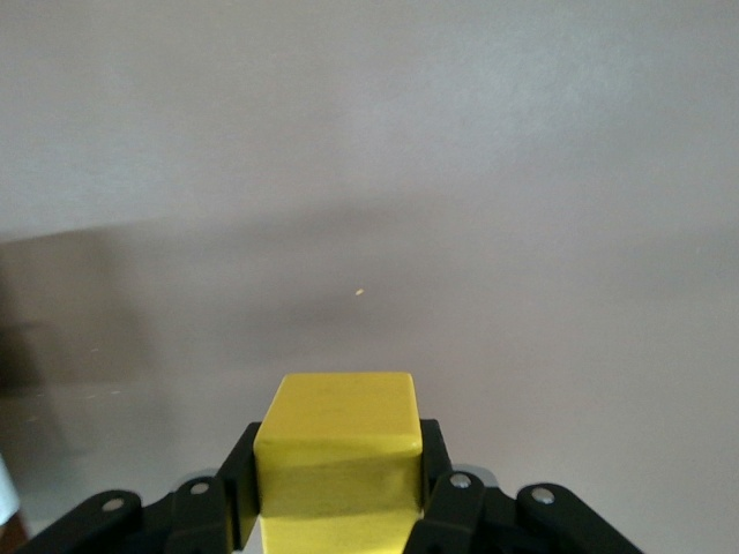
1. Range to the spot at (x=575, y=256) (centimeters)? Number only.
41.1
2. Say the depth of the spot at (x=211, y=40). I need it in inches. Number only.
15.6
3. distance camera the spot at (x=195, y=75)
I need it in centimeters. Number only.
40.6
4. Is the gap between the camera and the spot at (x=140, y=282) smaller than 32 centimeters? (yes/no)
No.
